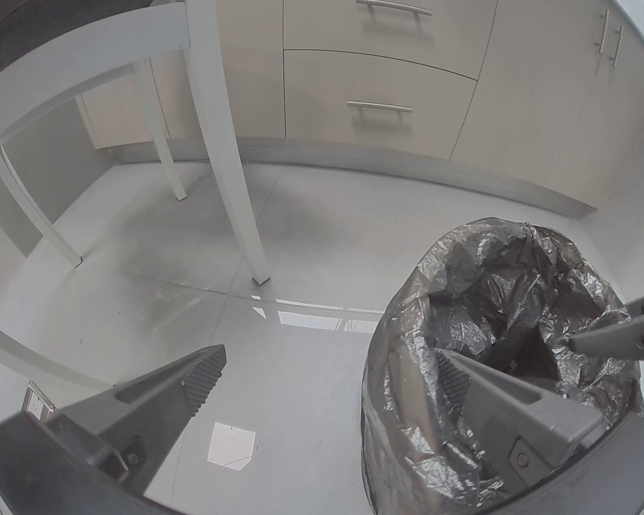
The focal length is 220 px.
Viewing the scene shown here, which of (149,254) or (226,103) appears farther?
(149,254)

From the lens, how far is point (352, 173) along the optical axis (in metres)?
0.647

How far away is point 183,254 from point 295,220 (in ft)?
0.847

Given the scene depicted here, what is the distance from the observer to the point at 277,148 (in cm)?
61.8

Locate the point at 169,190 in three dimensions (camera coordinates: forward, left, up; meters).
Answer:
(0.561, 0.458, 0.195)

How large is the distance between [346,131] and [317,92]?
0.404ft

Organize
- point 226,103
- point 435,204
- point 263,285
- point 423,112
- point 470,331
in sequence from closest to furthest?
point 470,331, point 226,103, point 263,285, point 423,112, point 435,204

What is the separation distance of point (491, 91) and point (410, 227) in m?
0.404

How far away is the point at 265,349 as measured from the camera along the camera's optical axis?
0.319 metres

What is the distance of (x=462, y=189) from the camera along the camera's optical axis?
0.645 m

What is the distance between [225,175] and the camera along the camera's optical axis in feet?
0.706

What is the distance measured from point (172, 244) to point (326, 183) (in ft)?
1.412

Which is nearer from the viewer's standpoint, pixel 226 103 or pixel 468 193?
pixel 226 103

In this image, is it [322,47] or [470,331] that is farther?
[322,47]

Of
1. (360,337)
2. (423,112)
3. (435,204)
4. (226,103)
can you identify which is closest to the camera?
(226,103)

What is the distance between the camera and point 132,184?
1.906 feet

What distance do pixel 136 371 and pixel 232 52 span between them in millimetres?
675

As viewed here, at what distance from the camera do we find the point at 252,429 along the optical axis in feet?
0.807

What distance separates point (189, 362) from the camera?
0.074m

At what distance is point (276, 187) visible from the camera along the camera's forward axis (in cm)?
58.0

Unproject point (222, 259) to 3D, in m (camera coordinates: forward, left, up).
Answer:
(0.420, 0.200, -0.006)

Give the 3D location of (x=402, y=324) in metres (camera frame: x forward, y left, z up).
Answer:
(0.099, -0.038, -0.032)

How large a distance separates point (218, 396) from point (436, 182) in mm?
785
